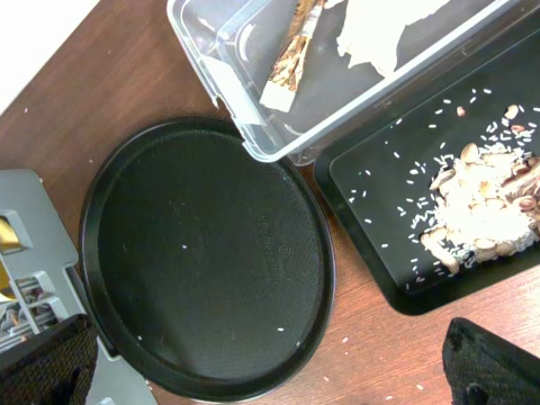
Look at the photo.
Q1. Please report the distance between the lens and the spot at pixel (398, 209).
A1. The camera is 38.2 cm from the spot at pixel (398, 209).

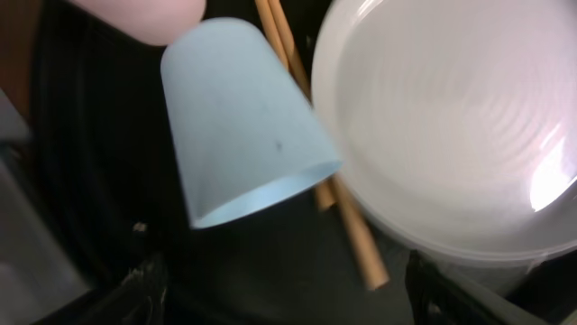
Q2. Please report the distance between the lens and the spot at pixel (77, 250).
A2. The camera is 16.5 cm from the spot at pixel (77, 250).

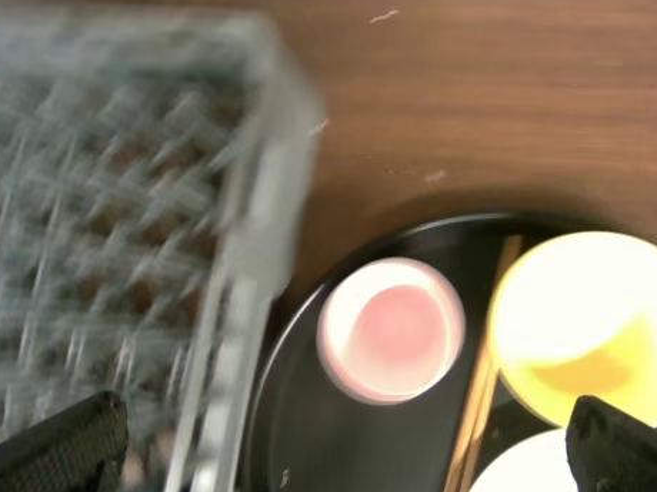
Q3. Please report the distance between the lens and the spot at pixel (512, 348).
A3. The camera is 29.6 cm from the spot at pixel (512, 348).

